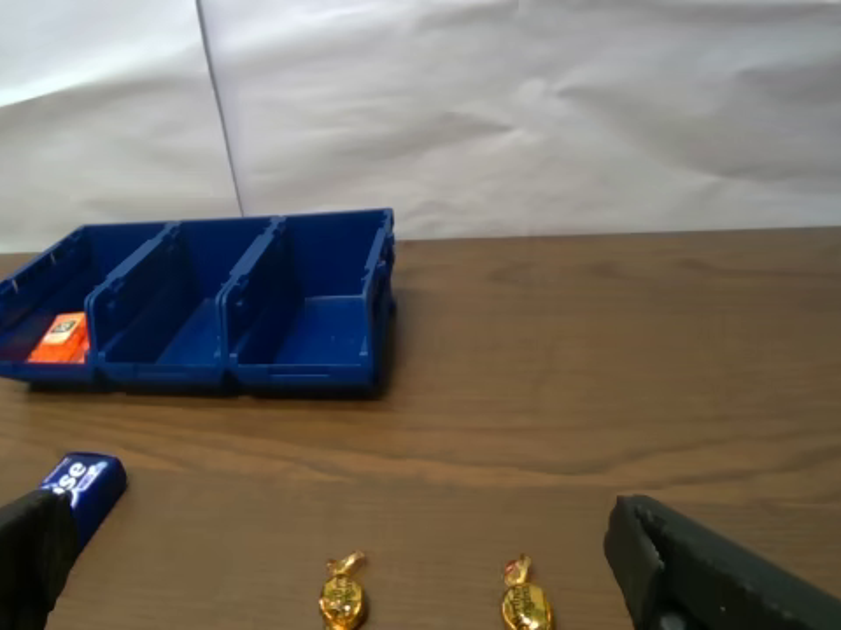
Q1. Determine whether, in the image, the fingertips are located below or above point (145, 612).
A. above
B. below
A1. A.

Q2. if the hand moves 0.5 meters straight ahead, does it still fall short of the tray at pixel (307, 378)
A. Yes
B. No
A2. B.

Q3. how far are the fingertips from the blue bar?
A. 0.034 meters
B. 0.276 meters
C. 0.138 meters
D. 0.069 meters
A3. B.

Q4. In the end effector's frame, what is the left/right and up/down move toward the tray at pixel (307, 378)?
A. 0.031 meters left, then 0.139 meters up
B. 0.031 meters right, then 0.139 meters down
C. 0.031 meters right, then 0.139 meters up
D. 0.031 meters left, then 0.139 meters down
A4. D.

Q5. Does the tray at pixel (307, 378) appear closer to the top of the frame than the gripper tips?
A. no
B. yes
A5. B.

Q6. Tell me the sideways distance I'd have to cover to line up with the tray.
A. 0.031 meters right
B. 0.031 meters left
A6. B.

